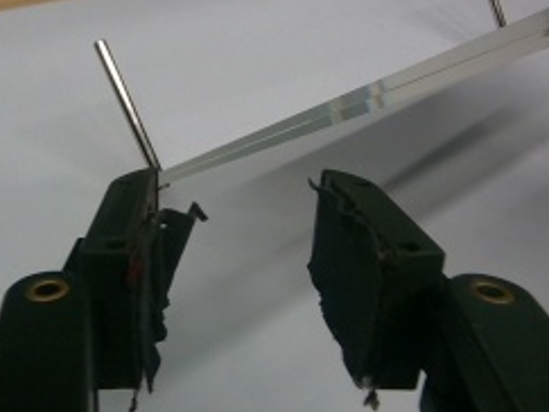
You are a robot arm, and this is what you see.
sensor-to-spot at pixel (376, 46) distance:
372 mm.
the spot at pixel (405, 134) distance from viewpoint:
303 mm.
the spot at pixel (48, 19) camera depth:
309 mm.
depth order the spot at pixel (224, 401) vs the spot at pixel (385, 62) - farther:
The spot at pixel (385, 62).
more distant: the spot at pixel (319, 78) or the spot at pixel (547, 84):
The spot at pixel (547, 84).
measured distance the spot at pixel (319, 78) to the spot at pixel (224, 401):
223 mm.
